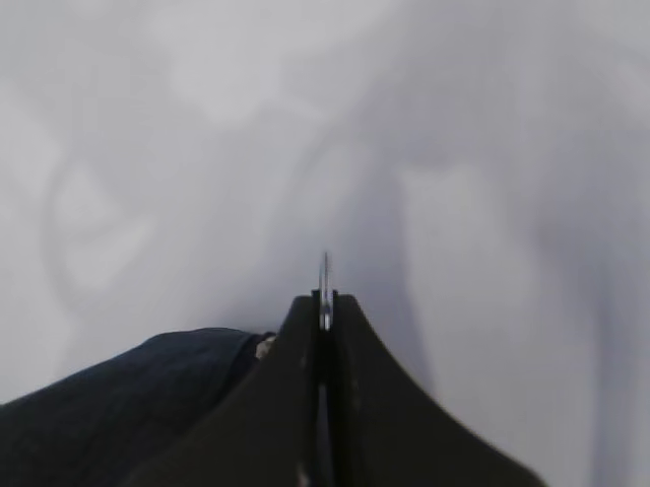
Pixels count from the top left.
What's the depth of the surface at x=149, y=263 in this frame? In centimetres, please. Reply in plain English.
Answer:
Maybe 30.2 centimetres.
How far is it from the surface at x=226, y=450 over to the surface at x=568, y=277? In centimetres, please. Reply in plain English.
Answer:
Looks like 21.4 centimetres.
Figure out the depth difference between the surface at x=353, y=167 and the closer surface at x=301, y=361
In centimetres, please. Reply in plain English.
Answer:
19.4 centimetres farther.
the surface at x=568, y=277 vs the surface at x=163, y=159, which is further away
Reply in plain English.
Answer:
I'd go with the surface at x=163, y=159.
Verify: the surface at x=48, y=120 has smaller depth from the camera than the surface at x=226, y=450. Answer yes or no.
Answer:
No
